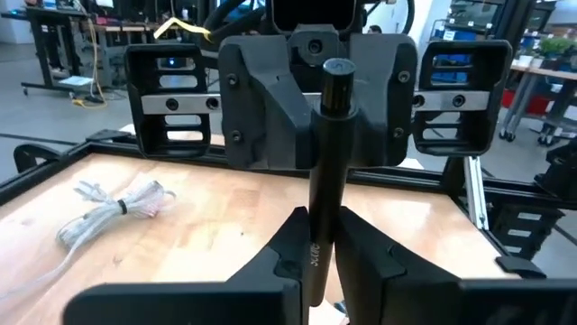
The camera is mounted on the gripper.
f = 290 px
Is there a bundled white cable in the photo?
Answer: Yes, there is.
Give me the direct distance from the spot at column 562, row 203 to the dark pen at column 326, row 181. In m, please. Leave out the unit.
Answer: 0.739
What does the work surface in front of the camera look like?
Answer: A light wooden tabletop.
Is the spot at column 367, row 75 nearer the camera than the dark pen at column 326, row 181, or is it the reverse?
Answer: dark pen at column 326, row 181
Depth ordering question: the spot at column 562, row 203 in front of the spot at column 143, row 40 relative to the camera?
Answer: Yes.
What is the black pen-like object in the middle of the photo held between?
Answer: The black gripper fingers.
